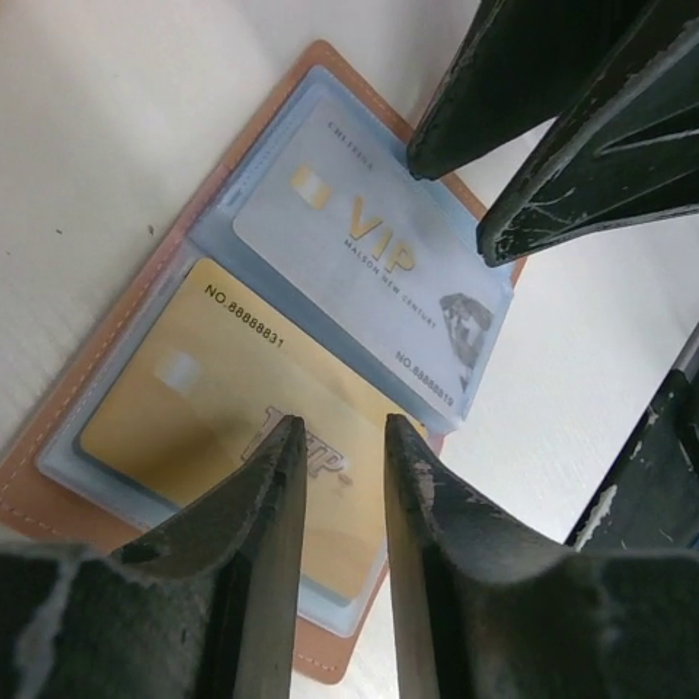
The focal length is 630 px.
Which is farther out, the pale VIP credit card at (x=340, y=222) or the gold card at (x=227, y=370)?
Farther: the pale VIP credit card
